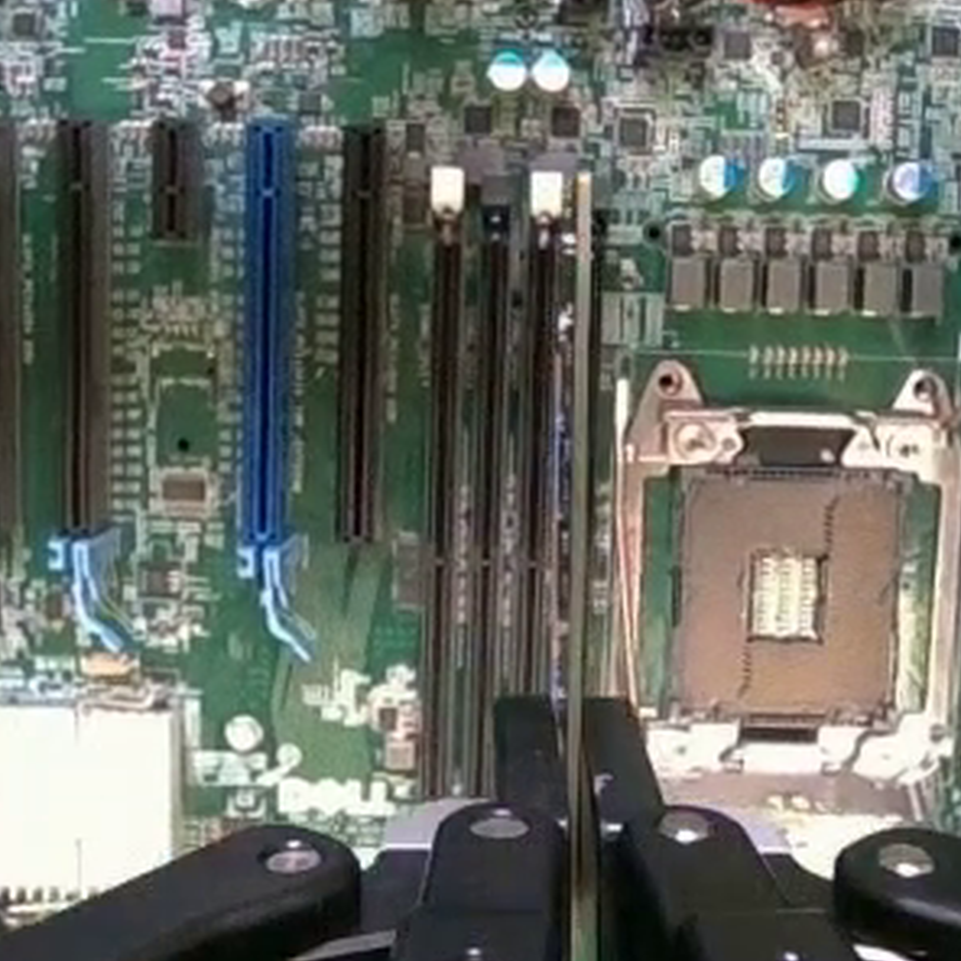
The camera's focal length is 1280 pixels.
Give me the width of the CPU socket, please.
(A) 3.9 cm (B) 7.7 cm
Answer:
(B) 7.7 cm
